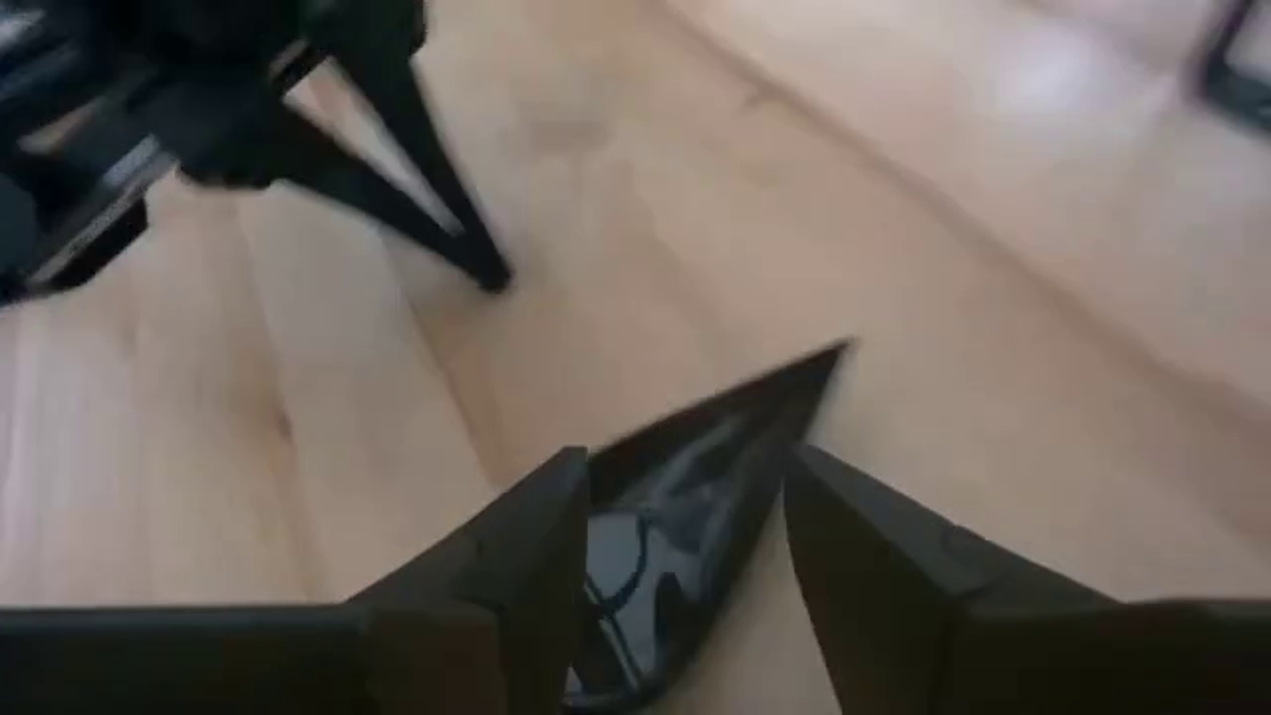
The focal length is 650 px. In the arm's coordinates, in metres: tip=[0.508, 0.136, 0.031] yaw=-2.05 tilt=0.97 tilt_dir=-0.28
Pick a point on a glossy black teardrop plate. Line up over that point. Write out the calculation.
Glossy black teardrop plate: pixel (700, 477)
Going straight down, the gripper lands at: (722, 528)
Gap right in the image ≈ -0.005 m
Gap up in the image ≈ 0.011 m
Image right, in the arm's axes = (cos(yaw), sin(yaw)) = (cos(-2.05), sin(-2.05)) = (-0.461, -0.887)
Image up, in the arm's axes = (-sin(yaw), cos(yaw)) = (0.887, -0.461)
Move = gap right · image right + gap up · image up = -0.005 · (-0.461, -0.887) + 0.011 · (0.887, -0.461) = (0.012, -0.001) m
Target = tip + move = (0.508, 0.136) + (0.012, -0.001) = (0.520, 0.135) m
Length of the move = √(0.012² + (-0.001)²) = 0.012 m
Already lined up (within 0.02 m)? 0.012 < 0.02, so yes
